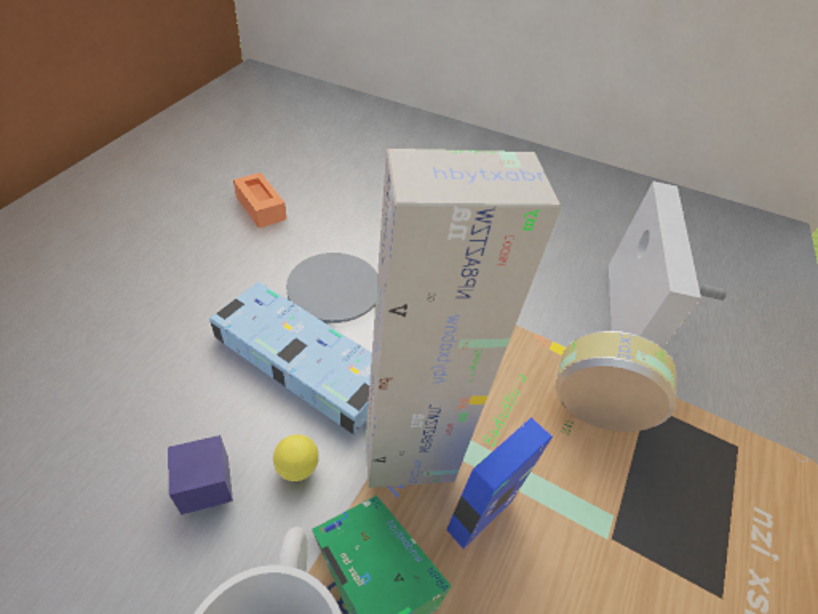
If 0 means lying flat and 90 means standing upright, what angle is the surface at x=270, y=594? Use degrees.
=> 88
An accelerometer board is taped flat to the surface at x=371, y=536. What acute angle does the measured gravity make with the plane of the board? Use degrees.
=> 56
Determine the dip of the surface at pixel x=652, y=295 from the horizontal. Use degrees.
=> 90
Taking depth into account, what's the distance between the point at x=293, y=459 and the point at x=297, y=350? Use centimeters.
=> 9.4
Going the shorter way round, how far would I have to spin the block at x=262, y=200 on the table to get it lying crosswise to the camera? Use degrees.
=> 56
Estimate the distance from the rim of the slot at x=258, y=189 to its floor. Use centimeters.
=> 0.8
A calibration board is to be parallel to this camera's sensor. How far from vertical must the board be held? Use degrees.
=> 48
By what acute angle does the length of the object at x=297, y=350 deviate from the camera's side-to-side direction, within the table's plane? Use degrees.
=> 34
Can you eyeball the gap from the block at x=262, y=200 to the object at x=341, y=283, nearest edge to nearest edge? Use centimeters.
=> 6.8
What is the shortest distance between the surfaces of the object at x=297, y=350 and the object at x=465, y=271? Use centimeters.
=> 1.0
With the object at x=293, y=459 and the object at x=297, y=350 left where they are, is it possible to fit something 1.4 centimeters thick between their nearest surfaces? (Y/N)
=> Y.
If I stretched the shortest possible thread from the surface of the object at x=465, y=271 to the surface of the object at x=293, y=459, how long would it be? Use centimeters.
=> 3.4
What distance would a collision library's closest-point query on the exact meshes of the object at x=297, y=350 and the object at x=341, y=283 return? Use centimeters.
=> 1.1
